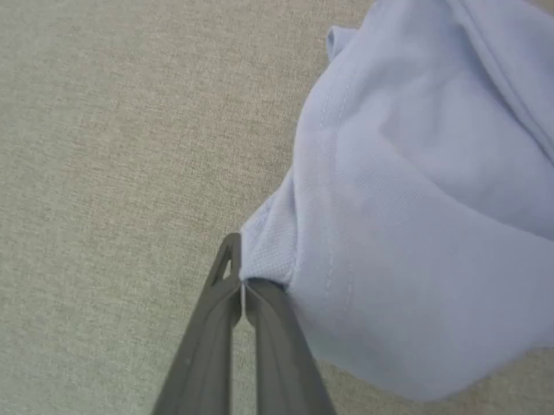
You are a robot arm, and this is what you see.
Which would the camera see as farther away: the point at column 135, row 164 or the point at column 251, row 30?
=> The point at column 251, row 30.
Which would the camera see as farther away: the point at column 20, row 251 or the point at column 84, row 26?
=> The point at column 84, row 26.
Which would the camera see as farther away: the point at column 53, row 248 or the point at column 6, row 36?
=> The point at column 6, row 36.
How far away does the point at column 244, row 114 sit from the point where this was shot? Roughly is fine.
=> 15 cm.
